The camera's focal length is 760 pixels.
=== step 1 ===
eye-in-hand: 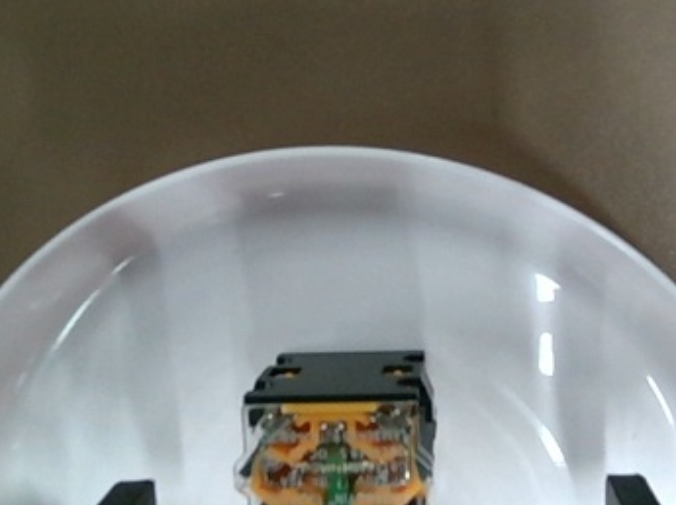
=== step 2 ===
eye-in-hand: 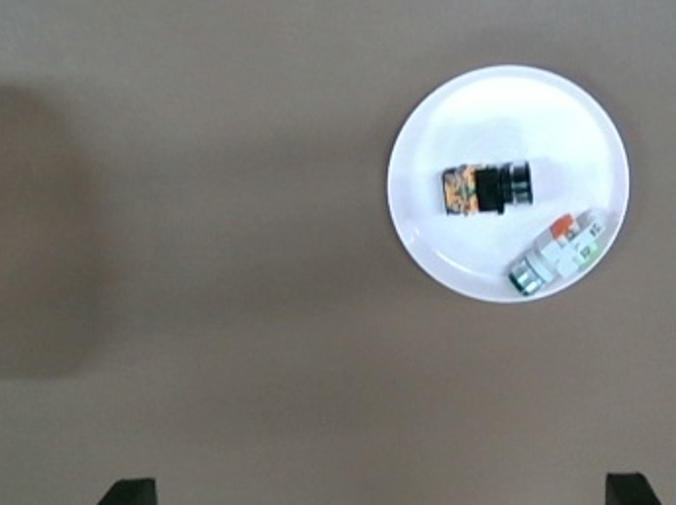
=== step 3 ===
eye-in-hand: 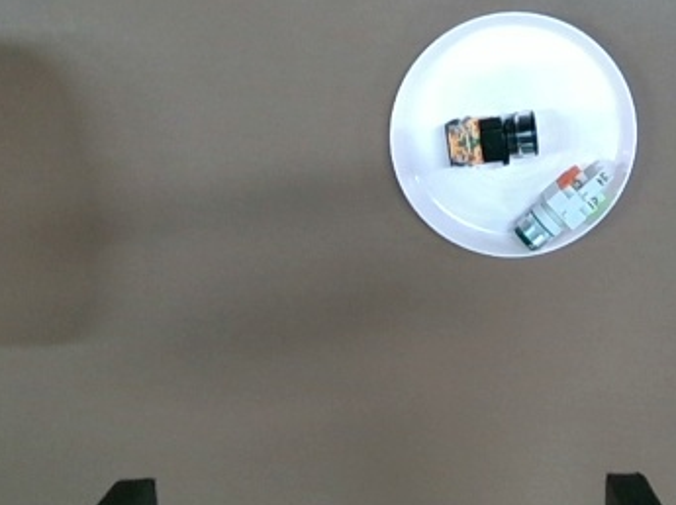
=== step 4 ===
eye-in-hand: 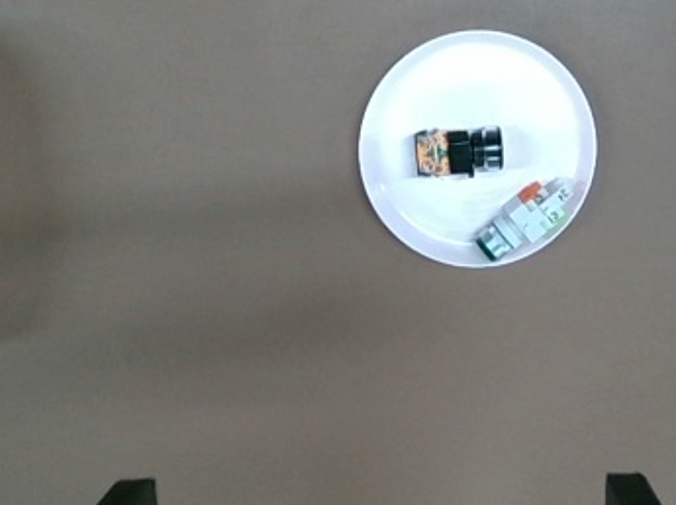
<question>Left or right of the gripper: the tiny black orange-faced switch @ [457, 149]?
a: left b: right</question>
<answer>b</answer>
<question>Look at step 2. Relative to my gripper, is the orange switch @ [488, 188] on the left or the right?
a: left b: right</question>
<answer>b</answer>
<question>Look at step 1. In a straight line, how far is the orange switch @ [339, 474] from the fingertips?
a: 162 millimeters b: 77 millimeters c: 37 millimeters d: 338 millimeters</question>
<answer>c</answer>
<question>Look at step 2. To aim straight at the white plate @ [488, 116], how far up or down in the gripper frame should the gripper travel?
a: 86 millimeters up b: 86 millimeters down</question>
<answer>a</answer>
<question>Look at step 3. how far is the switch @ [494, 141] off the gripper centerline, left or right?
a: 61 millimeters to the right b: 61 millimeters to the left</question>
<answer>a</answer>
